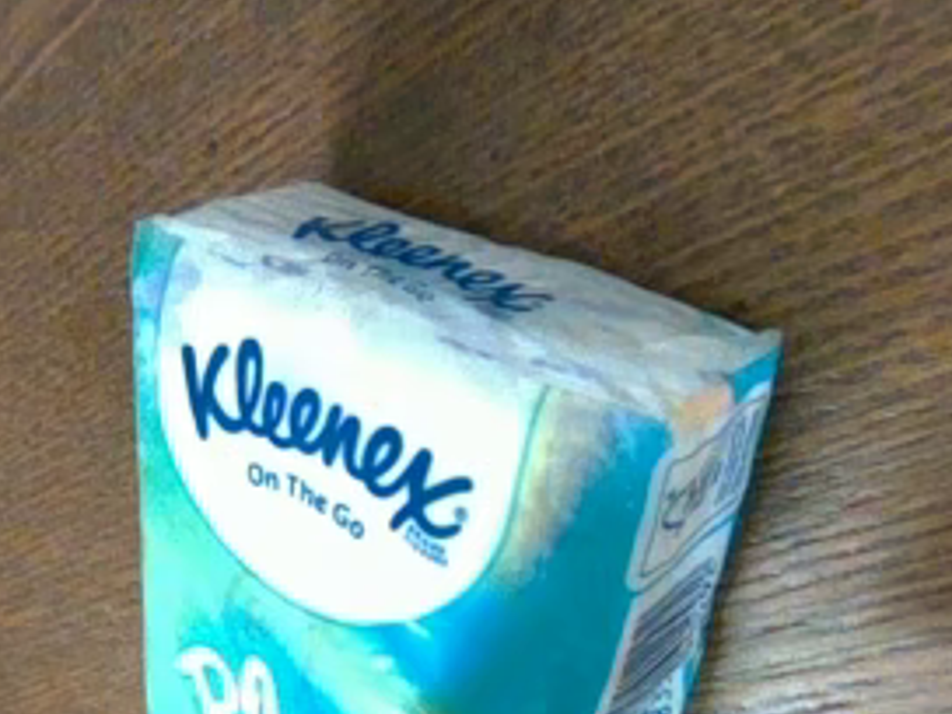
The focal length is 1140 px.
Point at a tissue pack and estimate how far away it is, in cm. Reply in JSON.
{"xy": [449, 425], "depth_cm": 8.3}
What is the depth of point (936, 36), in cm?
8.2
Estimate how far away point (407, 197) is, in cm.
11.3
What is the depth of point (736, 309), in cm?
9.9
